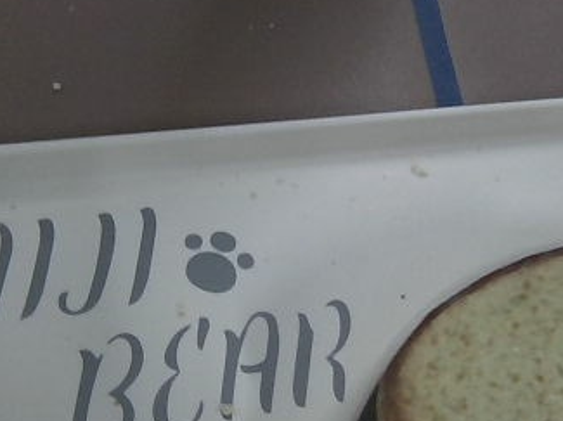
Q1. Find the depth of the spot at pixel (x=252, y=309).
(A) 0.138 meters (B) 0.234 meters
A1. B

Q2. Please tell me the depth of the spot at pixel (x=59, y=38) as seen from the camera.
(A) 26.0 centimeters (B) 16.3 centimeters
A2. A

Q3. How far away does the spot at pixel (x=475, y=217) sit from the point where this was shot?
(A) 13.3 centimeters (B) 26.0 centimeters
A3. B

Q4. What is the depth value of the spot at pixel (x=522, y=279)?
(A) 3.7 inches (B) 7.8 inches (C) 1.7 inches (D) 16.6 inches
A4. B

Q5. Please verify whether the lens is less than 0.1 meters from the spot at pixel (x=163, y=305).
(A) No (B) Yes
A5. A

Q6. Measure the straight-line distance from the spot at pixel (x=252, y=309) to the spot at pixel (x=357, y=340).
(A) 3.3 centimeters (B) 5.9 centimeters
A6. A

